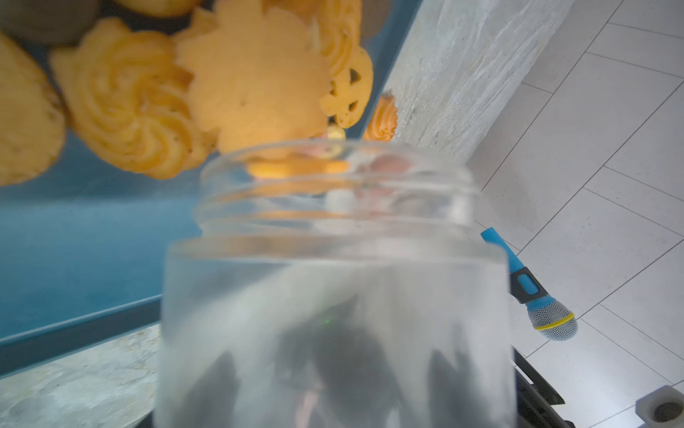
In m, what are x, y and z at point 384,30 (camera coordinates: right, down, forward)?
(0.029, -0.102, 0.134)

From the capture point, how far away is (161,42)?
0.072 meters

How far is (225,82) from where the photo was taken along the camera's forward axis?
0.079 metres

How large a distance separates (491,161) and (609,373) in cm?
40.4

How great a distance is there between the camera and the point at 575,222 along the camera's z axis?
1.337ft

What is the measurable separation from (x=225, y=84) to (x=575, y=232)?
0.564 m

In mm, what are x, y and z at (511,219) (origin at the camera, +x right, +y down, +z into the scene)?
(353, -8, 469)

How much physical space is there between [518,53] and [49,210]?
0.462 m

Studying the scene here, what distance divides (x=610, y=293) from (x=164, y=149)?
0.619 metres

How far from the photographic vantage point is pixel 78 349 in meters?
0.113

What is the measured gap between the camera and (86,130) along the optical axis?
0.232ft

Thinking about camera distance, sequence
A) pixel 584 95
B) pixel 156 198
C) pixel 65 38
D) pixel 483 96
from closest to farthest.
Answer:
pixel 65 38 → pixel 156 198 → pixel 483 96 → pixel 584 95

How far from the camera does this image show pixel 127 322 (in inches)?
5.07

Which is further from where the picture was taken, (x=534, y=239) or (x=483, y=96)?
(x=534, y=239)

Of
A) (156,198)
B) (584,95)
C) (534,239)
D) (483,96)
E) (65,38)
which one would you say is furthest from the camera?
(534,239)

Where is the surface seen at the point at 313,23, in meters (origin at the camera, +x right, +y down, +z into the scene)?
(-0.006, -0.065, 0.083)

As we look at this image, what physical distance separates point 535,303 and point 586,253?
149 millimetres

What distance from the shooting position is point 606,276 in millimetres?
394

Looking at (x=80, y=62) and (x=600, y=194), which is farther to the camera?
(x=600, y=194)

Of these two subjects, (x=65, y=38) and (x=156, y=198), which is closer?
(x=65, y=38)

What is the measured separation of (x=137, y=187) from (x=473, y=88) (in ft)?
1.090

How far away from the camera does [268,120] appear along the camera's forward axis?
90 millimetres

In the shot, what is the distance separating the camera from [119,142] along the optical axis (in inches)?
2.96
